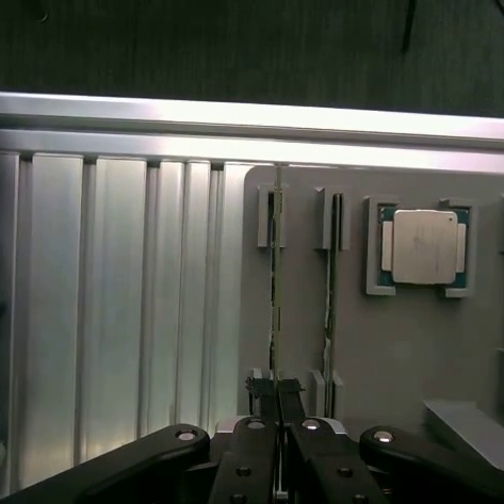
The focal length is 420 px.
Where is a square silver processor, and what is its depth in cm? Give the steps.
Pixel: (424, 233)
Opposite edges: (425, 210), (425, 283)
Size in pixels = 283 - 210 = 73 px
Actual size ~ 4.3 cm
Distance from the camera = focal length * actual size / size in pixels = 420 * 4.3 / 73 = 24.7 cm
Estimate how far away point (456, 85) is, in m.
1.120
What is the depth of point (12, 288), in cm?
26.0
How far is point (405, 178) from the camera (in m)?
0.257
